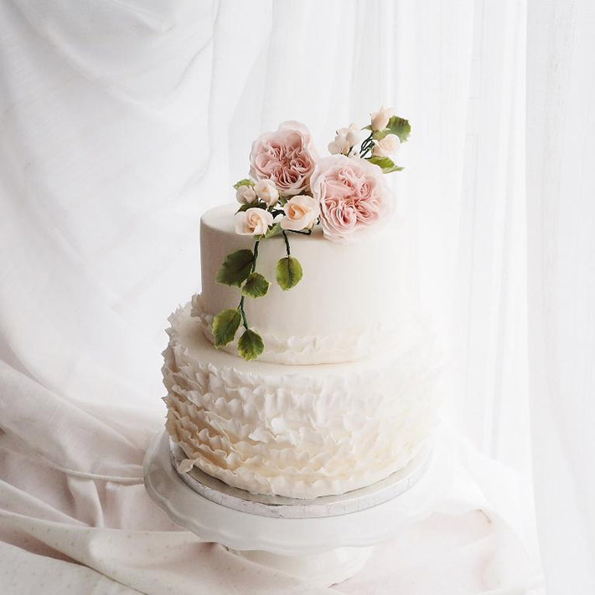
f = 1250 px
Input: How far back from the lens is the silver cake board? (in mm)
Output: 1046
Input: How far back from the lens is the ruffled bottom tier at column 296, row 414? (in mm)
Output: 1020
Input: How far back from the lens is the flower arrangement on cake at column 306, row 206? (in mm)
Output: 999
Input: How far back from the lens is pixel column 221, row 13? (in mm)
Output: 1356
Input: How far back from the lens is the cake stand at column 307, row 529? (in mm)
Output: 1037
